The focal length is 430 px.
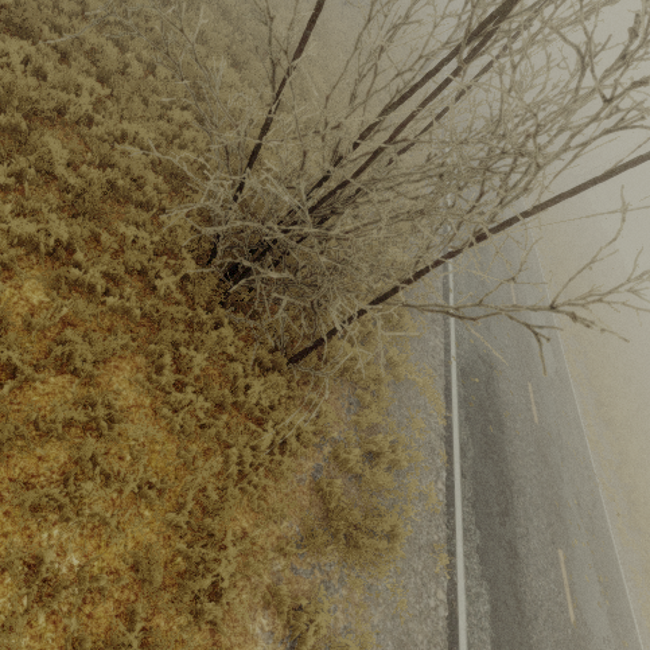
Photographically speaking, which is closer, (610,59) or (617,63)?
(617,63)

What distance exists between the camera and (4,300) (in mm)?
5279

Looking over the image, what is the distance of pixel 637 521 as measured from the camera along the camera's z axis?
14.8 m

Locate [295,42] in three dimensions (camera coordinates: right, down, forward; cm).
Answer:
(-107, -979, 1475)

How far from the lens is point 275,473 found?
6654mm

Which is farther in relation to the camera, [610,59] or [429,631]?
[610,59]

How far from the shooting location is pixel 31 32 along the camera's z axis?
7233 mm

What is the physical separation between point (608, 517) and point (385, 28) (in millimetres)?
25096

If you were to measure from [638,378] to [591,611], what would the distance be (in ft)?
58.8

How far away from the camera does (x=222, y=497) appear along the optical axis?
239 inches

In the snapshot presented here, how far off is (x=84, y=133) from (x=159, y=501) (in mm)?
6110

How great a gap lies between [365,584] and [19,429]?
5211mm

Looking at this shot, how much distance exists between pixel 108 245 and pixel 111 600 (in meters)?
4.60

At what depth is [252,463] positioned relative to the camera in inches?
256

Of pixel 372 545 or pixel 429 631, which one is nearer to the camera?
pixel 372 545

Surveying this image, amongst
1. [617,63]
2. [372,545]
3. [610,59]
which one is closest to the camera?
[617,63]

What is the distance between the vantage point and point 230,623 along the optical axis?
17.7 ft

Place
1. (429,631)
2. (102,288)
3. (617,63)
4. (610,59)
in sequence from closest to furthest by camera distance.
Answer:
(617,63) < (102,288) < (429,631) < (610,59)

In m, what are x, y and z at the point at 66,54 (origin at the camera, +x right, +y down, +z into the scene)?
(-4.80, -5.01, 7.71)

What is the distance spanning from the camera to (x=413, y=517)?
806 cm

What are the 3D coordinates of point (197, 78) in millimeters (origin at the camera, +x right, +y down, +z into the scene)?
(-2971, -5679, 9733)

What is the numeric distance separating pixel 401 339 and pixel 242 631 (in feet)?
21.7

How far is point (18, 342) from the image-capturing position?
4930mm
